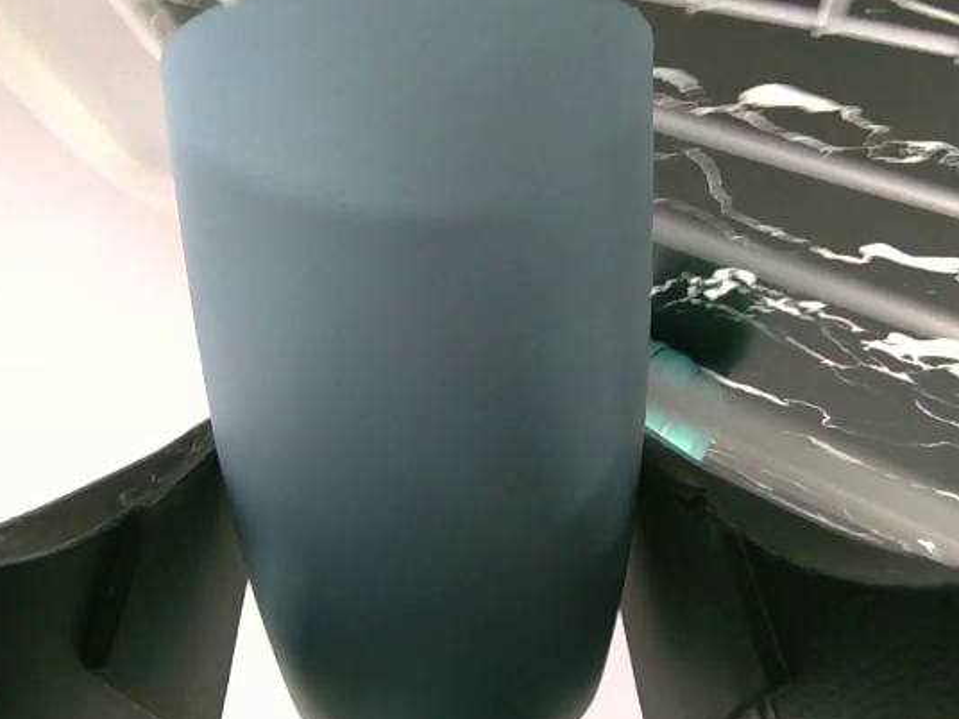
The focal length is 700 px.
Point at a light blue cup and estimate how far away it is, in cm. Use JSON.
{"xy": [412, 149], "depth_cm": 7.2}
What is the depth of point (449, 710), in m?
0.096
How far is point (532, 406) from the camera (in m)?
0.084
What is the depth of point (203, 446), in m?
0.108
